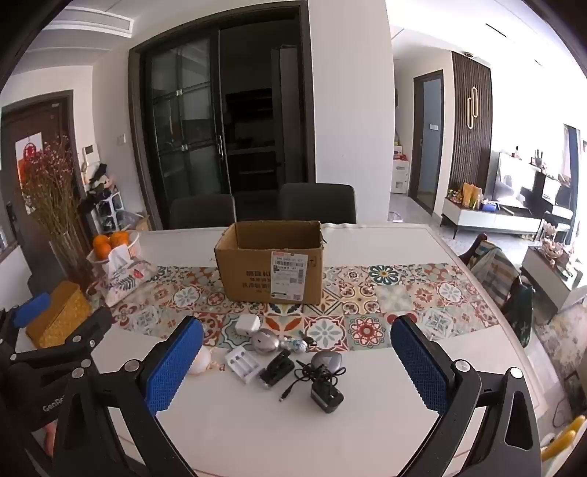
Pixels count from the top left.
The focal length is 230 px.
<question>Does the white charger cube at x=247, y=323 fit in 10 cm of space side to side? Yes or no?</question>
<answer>Yes.</answer>
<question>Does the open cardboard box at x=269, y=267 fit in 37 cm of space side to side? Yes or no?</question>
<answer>Yes.</answer>
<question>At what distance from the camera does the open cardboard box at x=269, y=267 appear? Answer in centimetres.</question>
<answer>47.0 cm.</answer>
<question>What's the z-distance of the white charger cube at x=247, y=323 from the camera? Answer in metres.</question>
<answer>0.448 m.</answer>
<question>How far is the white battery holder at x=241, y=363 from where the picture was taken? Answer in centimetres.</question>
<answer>39.1 cm.</answer>
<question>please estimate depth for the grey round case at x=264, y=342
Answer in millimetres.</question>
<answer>407 mm.</answer>
